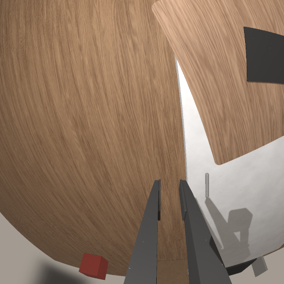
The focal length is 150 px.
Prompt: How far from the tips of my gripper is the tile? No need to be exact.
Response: Approx. 253 millimeters

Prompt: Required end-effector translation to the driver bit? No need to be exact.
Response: Right: 88 millimeters, down: 119 millimeters and forward: 121 millimeters

